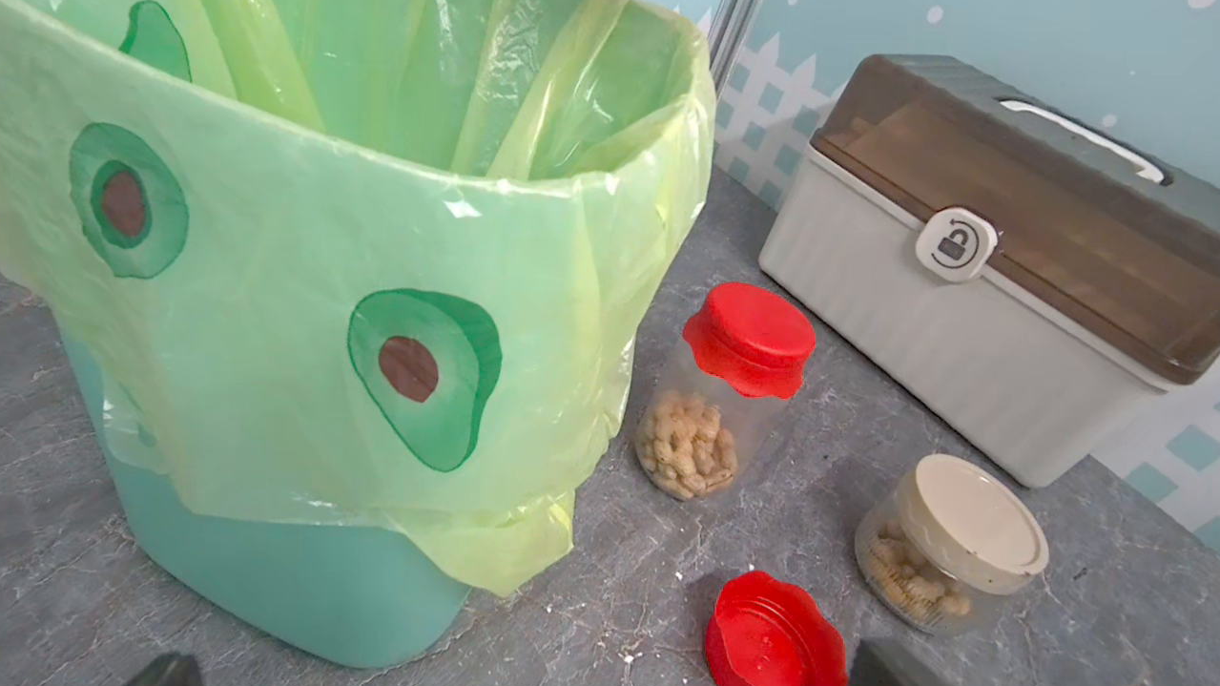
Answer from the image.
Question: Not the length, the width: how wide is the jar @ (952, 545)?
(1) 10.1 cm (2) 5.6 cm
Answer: 1

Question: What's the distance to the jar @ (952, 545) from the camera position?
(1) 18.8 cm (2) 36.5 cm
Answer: 2

